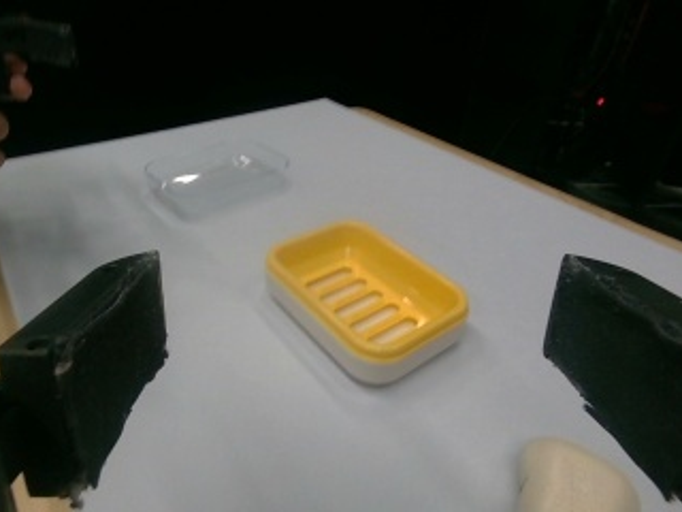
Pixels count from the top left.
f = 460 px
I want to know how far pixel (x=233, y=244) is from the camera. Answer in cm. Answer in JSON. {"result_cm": 40.0}
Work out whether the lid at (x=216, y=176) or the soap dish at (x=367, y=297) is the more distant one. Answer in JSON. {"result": "lid"}
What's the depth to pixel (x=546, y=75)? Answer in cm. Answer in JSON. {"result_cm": 196.1}
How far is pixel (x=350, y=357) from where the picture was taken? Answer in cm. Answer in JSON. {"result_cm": 27.1}
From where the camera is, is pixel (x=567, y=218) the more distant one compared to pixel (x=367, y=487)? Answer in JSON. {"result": true}
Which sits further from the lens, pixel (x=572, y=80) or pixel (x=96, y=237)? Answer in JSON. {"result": "pixel (x=572, y=80)"}
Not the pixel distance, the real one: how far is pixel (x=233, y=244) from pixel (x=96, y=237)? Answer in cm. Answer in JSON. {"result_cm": 12.1}
